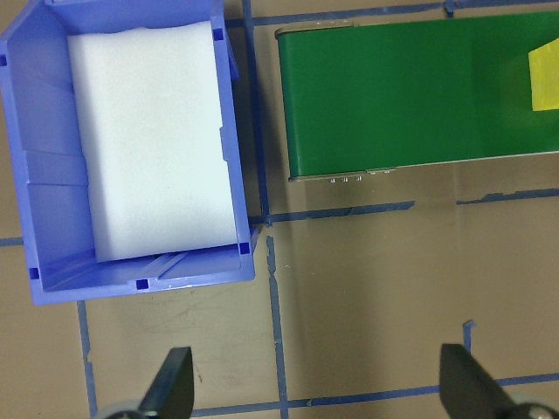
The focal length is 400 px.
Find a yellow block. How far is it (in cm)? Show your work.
Pixel: (544, 58)
Opposite edges: (543, 45), (543, 109)
Apparent span = 109 - 45 = 64 px
True span ≈ 6.4 cm
Depth = focal length · true span / apparent span = 400 · 6.4 / 64 = 40.0 cm
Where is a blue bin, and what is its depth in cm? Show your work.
Pixel: (36, 78)
Opposite edges: (11, 155), (235, 130)
Apparent span = √((235 - 11)² + (155 - 130)²) = 225 px
True span ≈ 20.0 cm
Depth = focal length · true span / apparent span = 400 · 20.0 / 225 = 35.6 cm
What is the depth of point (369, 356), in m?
0.511
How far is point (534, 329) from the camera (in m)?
0.510
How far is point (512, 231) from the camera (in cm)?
50.2
